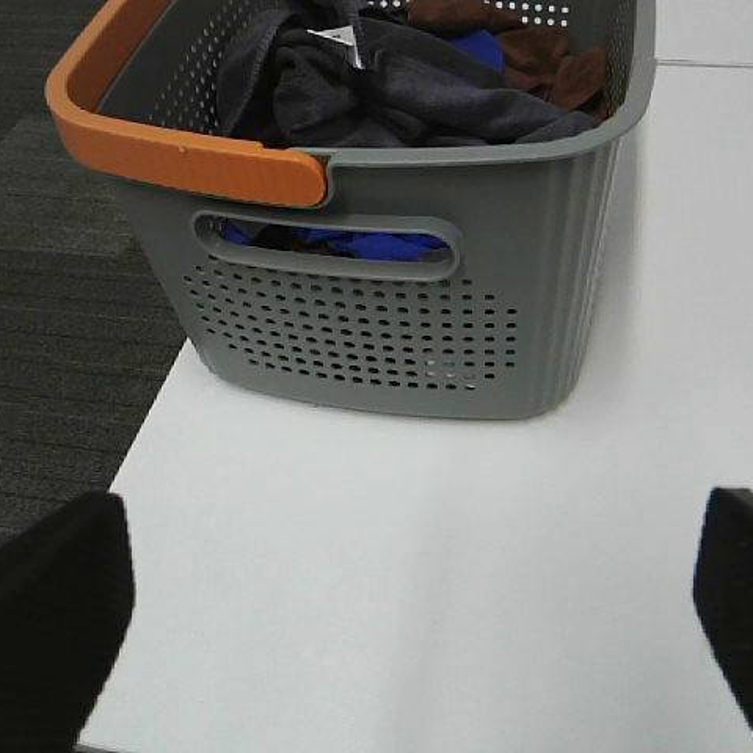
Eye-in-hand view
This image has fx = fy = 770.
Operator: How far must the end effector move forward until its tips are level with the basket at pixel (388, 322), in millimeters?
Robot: 257mm
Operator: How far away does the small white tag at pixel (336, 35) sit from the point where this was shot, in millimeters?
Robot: 429mm
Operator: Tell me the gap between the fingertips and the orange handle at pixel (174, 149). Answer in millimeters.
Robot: 236mm
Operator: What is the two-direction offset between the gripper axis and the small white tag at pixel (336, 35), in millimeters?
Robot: left by 38mm, then up by 79mm
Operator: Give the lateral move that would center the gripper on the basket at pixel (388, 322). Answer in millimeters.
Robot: left by 10mm
